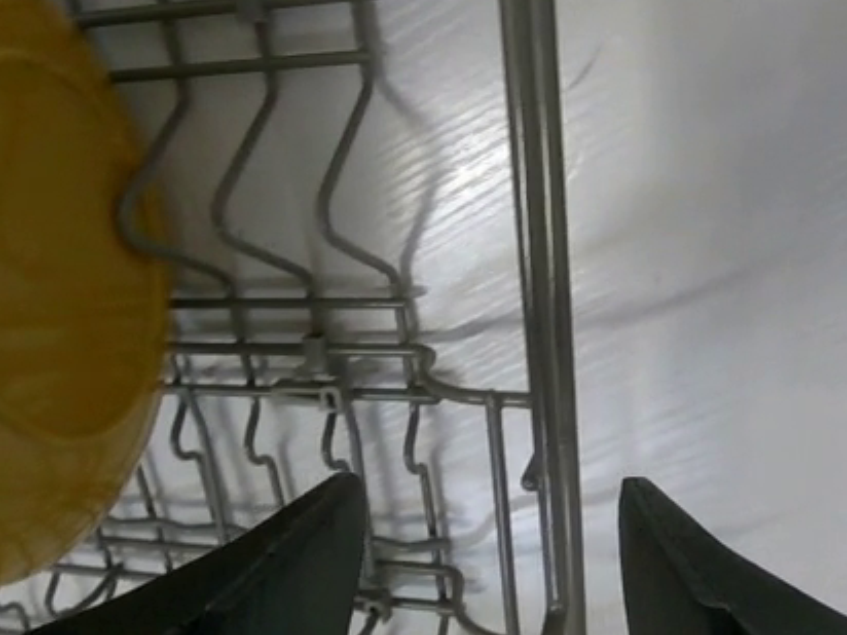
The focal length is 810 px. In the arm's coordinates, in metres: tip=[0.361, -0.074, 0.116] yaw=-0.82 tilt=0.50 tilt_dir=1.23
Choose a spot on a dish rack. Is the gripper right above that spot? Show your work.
Dish rack: pixel (303, 375)
Spot straight below the gripper: (584, 321)
Error right in the picture ≈ -0.092 m
Error up in the picture ≈ -0.027 m
Picture right, in the arm's axes = (cos(yaw), sin(yaw)) = (cos(-0.82), sin(-0.82)) = (0.682, -0.731)
Picture up, in the arm's axes = (-sin(yaw), cos(yaw)) = (0.731, 0.682)
Move = error right * picture right + error up * picture up = -0.092 * (0.682, -0.731) + (-0.027) * (0.731, 0.682) = (-0.082, 0.049) m
Goal = tip + move = (0.361, -0.074) + (-0.082, 0.049) = (0.279, -0.025) m
Distance to move = sqrt((-0.082)^2 + 0.049^2) = 0.096 m
Lined up (within 0.02 m)? 0.096 >= 0.02, so no
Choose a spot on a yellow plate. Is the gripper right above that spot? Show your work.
Yellow plate: pixel (5, 323)
Spot straight below the gripper: (584, 321)
Error right in the picture ≈ -0.112 m
Error up in the picture ≈ 0.020 m
Picture right, in the arm's axes = (cos(yaw), sin(yaw)) = (cos(-0.82), sin(-0.82)) = (0.682, -0.731)
Picture up, in the arm's axes = (-sin(yaw), cos(yaw)) = (0.731, 0.682)
Move = error right * picture right + error up * picture up = -0.112 * (0.682, -0.731) + 0.020 * (0.731, 0.682) = (-0.062, 0.096) m
Goal = tip + move = (0.361, -0.074) + (-0.062, 0.096) = (0.299, 0.022) m
Distance to move = sqrt((-0.062)^2 + 0.096^2) = 0.114 m
Lined up (within 0.02 m)? 0.114 >= 0.02, so no
